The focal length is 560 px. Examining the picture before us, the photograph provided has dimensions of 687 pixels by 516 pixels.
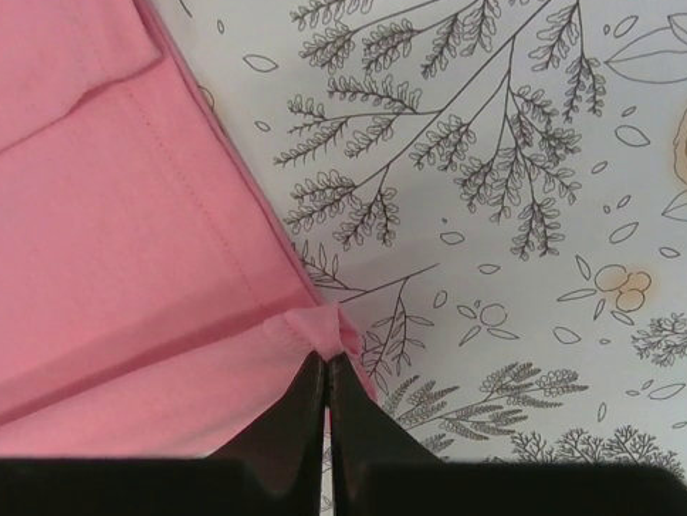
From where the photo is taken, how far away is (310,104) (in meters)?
0.165

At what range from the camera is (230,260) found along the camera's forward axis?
0.177m

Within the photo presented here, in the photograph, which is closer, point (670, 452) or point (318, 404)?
point (318, 404)

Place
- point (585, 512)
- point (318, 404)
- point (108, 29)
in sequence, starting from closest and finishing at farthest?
point (585, 512) < point (318, 404) < point (108, 29)

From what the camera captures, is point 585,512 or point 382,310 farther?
point 382,310

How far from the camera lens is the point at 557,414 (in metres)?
0.187

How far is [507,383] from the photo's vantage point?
18.6 cm

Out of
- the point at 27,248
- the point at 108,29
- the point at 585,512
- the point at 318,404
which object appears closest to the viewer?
the point at 585,512

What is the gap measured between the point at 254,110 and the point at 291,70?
0.052 ft

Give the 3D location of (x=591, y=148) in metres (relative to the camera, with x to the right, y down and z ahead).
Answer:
(0.070, -0.031, 0.160)

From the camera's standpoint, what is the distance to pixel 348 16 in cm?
15.7

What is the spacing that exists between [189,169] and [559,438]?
0.152 m

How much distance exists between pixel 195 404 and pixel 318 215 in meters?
0.078

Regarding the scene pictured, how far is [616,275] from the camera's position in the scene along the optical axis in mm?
170

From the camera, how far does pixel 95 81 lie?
16.4 centimetres

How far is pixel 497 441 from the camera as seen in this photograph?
19.4 cm

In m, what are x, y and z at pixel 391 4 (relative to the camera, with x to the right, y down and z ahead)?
(0.013, -0.068, 0.155)

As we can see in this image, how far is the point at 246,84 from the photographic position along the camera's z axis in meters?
0.166

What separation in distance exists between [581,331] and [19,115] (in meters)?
0.187

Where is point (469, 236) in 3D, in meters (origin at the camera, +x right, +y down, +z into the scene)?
(0.038, -0.006, 0.172)

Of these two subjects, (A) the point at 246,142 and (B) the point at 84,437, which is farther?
(B) the point at 84,437

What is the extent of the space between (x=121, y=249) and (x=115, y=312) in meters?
0.022
